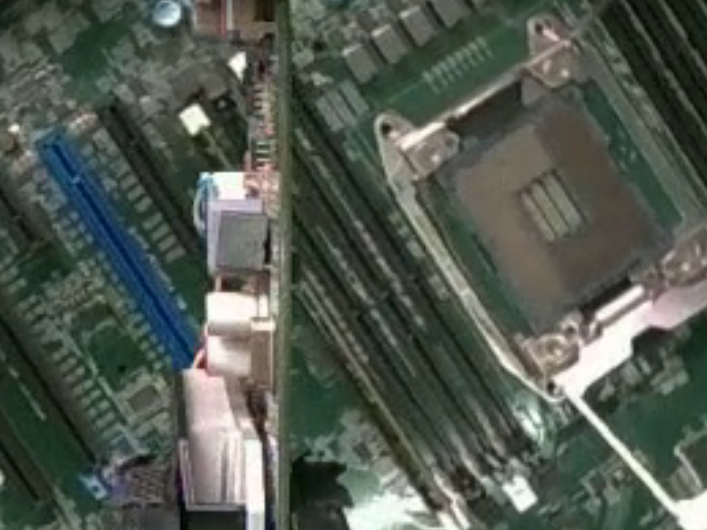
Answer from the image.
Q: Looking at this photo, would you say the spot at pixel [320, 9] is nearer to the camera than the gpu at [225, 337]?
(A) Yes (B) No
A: B
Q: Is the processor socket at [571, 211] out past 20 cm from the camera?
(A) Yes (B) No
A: A
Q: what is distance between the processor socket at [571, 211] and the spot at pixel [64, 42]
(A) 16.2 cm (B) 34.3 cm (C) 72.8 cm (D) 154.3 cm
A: A
